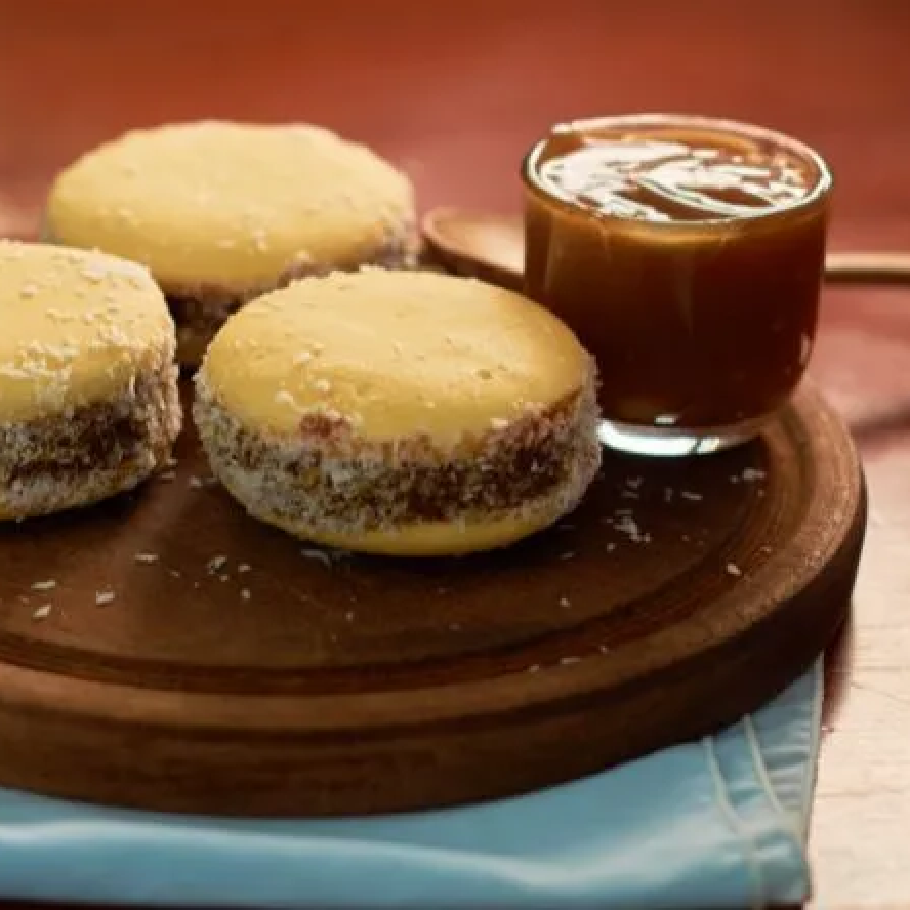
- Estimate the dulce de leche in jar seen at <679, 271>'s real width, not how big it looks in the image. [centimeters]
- Approx. 5 centimeters
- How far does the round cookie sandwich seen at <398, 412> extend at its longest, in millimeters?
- Approx. 65 millimeters
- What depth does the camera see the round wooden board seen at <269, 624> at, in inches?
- Approx. 18 inches
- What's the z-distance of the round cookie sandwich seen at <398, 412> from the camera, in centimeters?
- Approx. 47 centimeters
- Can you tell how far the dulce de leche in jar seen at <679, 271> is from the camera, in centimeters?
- Approx. 50 centimeters
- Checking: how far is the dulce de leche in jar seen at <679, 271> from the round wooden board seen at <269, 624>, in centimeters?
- Approx. 10 centimeters
